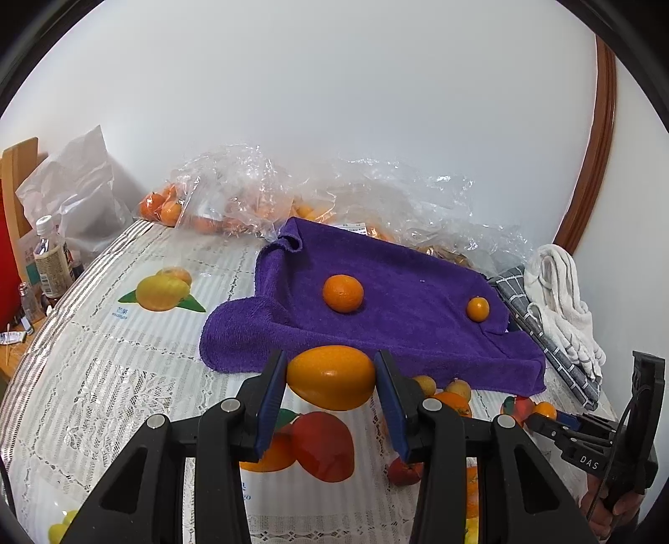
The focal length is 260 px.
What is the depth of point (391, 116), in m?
0.360
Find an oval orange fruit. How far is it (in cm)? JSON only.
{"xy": [342, 291], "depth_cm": 24.1}
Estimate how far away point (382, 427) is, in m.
0.169
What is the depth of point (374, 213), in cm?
38.5
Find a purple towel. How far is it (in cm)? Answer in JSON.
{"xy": [417, 295], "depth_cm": 32.8}
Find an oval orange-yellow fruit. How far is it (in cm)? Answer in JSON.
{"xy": [330, 376], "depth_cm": 10.4}
